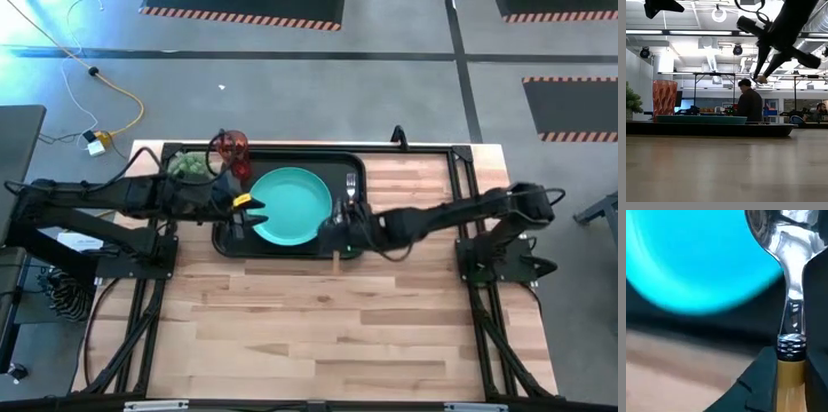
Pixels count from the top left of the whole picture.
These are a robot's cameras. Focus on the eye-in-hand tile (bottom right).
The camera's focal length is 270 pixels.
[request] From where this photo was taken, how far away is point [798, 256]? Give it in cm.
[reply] Looks like 9.6 cm.
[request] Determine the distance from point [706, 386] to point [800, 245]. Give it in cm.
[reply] That's roughly 21.4 cm.
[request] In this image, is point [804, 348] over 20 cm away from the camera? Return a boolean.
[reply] false
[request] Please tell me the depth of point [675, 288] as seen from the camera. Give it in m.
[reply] 0.280 m from the camera.
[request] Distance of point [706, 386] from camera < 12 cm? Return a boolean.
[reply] false
